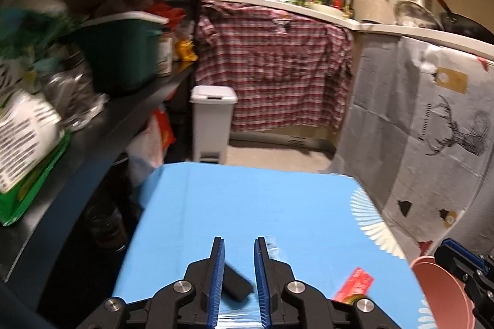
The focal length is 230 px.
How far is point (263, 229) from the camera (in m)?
0.36
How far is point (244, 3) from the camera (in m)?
0.82
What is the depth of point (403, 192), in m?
0.63
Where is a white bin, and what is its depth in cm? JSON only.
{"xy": [214, 103], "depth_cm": 88.2}
